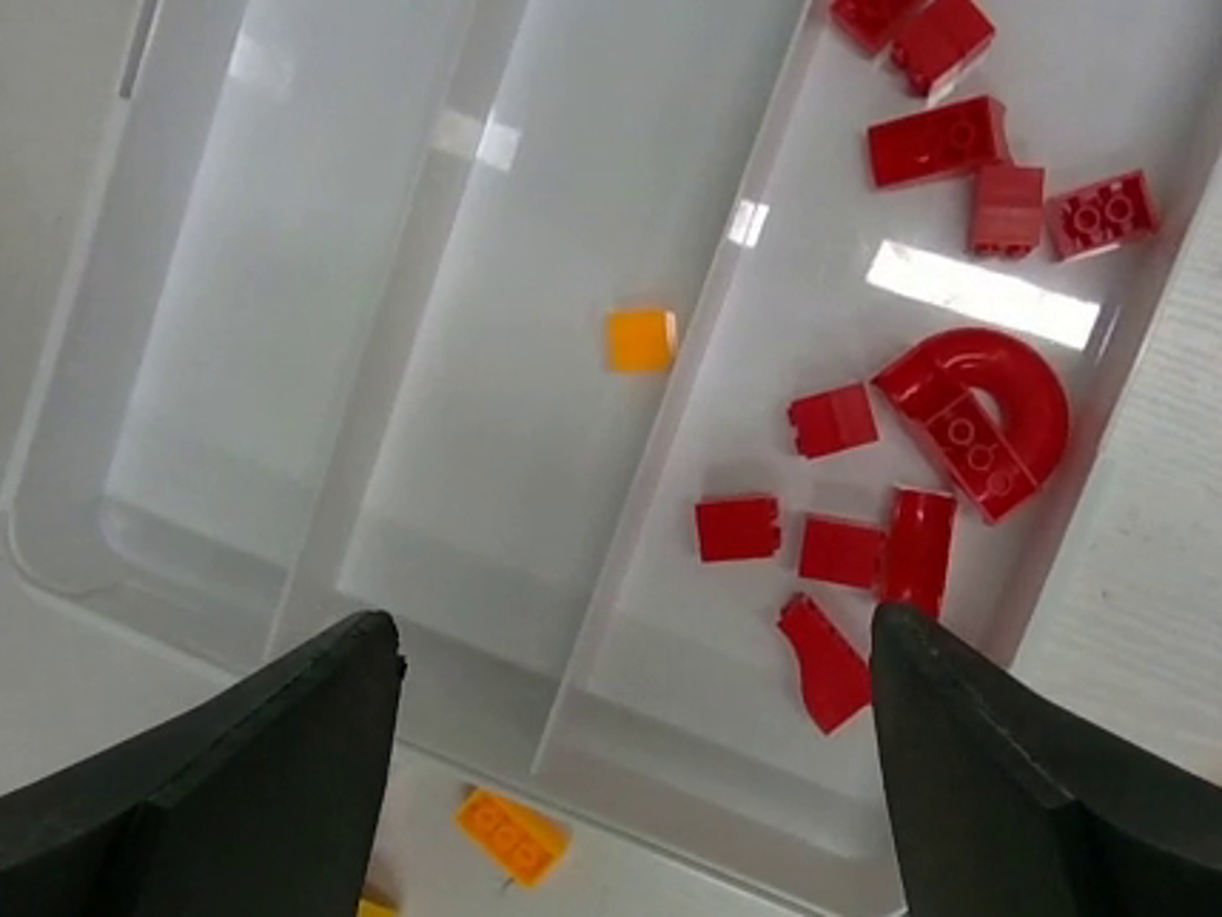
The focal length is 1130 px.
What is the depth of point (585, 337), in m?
0.314
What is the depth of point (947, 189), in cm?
29.5
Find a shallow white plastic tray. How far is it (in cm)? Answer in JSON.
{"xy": [468, 92], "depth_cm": 31.2}
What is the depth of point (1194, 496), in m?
0.296
